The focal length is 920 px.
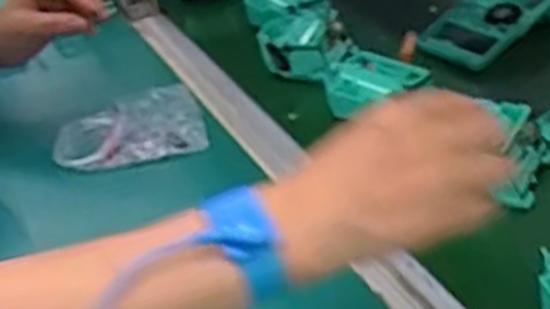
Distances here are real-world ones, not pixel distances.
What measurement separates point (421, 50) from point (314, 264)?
43.7 cm

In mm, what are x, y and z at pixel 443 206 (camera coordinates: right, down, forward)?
(83, 26, 456)

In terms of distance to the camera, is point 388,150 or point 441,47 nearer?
point 388,150

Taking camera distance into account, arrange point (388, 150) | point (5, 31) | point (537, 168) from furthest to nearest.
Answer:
point (5, 31) → point (537, 168) → point (388, 150)

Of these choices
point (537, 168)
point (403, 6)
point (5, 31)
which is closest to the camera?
point (537, 168)

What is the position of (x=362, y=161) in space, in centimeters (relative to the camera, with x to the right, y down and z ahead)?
(4.3, 0.3, 45.6)

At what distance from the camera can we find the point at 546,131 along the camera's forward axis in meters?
0.699

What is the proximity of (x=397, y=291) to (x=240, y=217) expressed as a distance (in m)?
0.179

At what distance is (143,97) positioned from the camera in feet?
2.648

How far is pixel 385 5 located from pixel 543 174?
2.006ft

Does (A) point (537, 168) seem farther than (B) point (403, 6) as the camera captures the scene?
No

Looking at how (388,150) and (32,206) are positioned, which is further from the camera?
(32,206)

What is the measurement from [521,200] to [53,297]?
35.6 centimetres

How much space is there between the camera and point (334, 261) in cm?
46.2

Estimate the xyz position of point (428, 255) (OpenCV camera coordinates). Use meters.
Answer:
(0.106, 0.069, 0.640)

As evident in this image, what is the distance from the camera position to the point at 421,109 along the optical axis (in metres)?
0.456

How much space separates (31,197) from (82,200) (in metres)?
0.041

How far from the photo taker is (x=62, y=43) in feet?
3.062

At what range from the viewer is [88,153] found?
2.546 feet

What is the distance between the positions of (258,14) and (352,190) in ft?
1.786

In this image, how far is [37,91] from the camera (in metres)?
0.976

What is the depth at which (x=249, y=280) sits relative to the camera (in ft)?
1.418

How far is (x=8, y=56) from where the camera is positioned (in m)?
0.830
